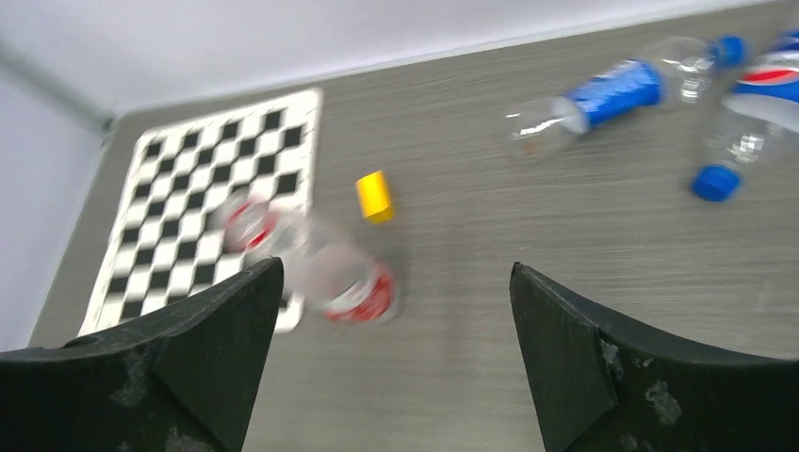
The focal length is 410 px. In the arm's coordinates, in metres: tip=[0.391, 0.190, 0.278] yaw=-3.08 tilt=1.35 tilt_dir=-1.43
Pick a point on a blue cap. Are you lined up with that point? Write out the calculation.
Blue cap: pixel (717, 181)
Going straight down, the gripper lands at: (494, 363)
Gap right in the image ≈ 0.206 m
Gap up in the image ≈ 0.139 m
Image right, in the arm's axes = (cos(yaw), sin(yaw)) = (cos(-3.08), sin(-3.08)) = (-0.998, -0.062)
Image up, in the arm's axes = (-sin(yaw), cos(yaw)) = (0.062, -0.998)
Move = gap right · image right + gap up · image up = 0.206 · (-0.998, -0.062) + 0.139 · (0.062, -0.998) = (-0.197, -0.151) m
Target = tip + move = (0.391, 0.190) + (-0.197, -0.151) = (0.194, 0.039) m
Length of the move = √((-0.197)² + (-0.151)²) = 0.248 m
Lined up (within 0.02 m)? 0.248 ≥ 0.02, so no
